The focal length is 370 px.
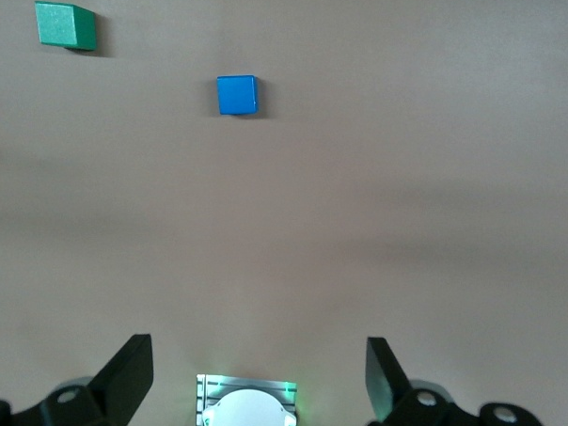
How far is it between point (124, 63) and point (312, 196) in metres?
0.341

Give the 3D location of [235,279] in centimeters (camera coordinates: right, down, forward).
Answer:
(-8.4, 11.7, 63.6)

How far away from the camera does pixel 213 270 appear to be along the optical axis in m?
0.631

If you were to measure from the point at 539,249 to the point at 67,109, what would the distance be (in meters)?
0.794

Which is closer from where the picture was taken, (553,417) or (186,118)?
(186,118)

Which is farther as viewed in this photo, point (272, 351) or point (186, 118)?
point (272, 351)

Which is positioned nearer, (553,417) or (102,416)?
(102,416)

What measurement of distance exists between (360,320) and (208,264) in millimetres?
291

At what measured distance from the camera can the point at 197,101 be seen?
541 millimetres

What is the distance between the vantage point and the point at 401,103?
1.763 feet

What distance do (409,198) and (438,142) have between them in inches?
3.82

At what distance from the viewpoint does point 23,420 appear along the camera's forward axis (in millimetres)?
104

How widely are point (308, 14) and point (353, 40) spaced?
71 millimetres

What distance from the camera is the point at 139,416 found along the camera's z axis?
2.437 feet

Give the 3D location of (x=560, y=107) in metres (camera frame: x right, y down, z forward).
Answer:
(0.414, -0.157, 0.535)

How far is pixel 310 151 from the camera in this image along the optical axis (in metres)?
0.562

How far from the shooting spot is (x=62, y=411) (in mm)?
100

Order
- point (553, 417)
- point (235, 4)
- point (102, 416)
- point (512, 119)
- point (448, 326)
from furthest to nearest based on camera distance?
point (553, 417), point (448, 326), point (512, 119), point (235, 4), point (102, 416)

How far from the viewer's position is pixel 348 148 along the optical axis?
560 mm

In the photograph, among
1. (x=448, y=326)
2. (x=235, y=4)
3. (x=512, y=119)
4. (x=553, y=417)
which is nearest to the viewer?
(x=235, y=4)

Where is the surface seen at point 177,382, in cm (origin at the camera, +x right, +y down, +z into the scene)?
(-21.0, 33.3, 71.2)

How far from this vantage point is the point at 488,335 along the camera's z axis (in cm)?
66.4

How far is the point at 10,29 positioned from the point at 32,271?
38.7 cm
